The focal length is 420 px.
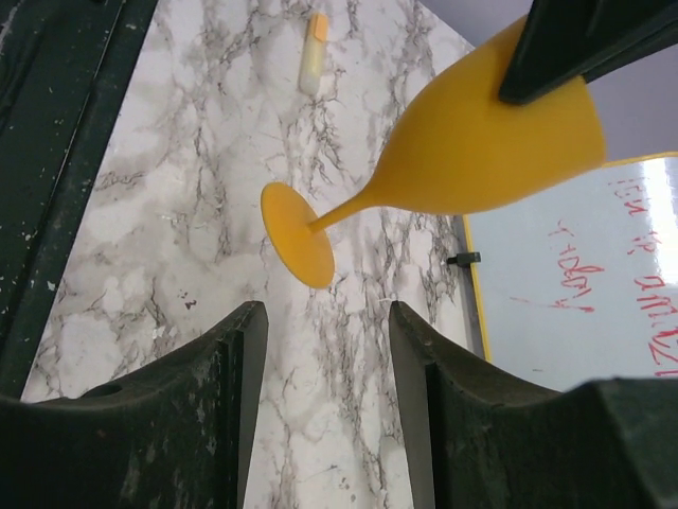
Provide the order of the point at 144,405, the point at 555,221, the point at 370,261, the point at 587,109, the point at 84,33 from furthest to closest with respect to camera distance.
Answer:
the point at 555,221 > the point at 370,261 > the point at 84,33 > the point at 587,109 > the point at 144,405

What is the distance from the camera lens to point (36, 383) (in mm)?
270

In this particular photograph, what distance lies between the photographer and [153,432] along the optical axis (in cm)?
6.1

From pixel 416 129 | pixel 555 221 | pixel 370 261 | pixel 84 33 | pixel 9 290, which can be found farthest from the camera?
pixel 555 221

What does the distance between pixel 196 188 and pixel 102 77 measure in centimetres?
11.9

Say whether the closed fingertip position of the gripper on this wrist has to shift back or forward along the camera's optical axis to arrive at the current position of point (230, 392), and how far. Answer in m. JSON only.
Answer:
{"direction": "back", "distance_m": 0.049}

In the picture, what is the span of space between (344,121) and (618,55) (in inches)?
14.66

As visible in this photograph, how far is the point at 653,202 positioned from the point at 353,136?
0.37m

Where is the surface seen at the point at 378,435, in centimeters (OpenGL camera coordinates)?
(3.7, -17.9, -41.6)

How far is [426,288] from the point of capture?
20.24 inches

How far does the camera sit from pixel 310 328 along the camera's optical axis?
40.3 centimetres

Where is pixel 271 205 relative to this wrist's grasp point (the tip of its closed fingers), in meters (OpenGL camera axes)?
(-0.036, 0.050, -0.097)

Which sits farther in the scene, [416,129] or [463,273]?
[463,273]

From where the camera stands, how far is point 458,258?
20.90 inches

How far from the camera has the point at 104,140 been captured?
337mm

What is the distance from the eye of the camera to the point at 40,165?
12.01 inches

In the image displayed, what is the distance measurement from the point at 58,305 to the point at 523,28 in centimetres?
32.6

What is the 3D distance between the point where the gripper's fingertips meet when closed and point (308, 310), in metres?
0.26

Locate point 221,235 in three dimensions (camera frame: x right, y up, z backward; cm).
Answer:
(-10.8, 1.9, -37.4)

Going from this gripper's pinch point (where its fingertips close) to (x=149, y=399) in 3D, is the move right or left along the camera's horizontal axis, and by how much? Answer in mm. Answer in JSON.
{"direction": "left", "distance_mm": 25}

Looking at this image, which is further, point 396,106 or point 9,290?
point 396,106

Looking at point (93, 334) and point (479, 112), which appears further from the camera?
point (93, 334)

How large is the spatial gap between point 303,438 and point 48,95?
0.35m

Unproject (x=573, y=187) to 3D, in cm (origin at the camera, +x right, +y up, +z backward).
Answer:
(29.8, 9.1, -53.0)

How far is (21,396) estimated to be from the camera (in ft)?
0.87

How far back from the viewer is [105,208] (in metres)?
0.32

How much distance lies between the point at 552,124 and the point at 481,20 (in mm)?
723
